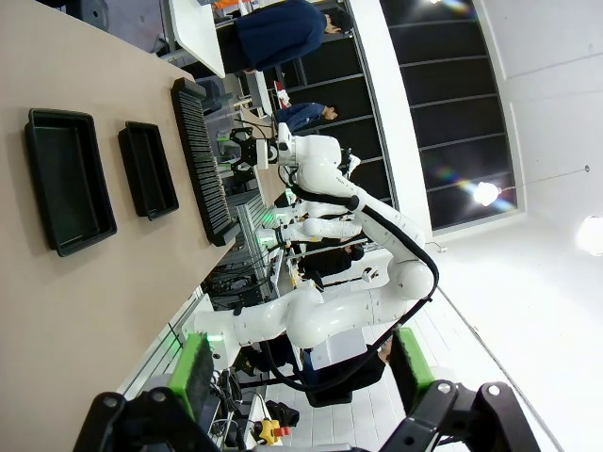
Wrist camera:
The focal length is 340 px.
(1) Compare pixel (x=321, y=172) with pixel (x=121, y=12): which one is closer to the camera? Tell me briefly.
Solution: Should be pixel (x=321, y=172).
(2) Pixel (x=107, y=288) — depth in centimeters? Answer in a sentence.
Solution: That's 45.3 cm.
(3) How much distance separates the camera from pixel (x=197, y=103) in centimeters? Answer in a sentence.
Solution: The depth is 97.1 cm.
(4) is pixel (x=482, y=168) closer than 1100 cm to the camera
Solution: yes
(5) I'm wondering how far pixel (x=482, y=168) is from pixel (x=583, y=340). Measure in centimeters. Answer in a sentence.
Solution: My estimate is 335.5 cm.
